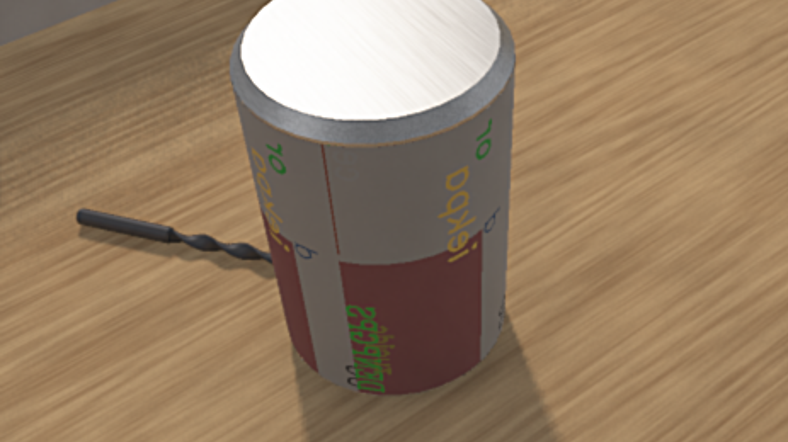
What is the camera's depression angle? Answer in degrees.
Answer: 44
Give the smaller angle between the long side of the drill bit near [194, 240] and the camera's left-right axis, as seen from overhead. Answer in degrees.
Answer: 19
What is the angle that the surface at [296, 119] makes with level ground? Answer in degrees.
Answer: 44
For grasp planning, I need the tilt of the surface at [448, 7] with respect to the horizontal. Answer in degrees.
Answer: 0
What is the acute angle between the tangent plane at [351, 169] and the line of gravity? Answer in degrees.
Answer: 0
